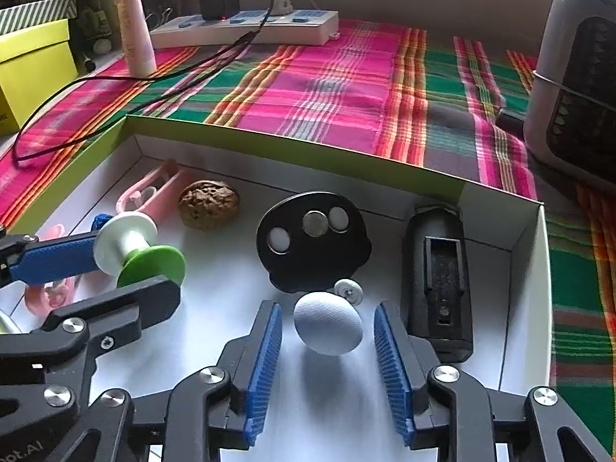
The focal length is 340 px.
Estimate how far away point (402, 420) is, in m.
0.072
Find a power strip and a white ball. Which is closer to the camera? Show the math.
Power strip: pixel (301, 26), depth: about 31.7 cm
White ball: pixel (328, 324), depth: about 10.9 cm
Comparison: 10.9 < 31.7
Closer to the camera: white ball
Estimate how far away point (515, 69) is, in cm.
31.4
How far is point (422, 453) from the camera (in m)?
0.095
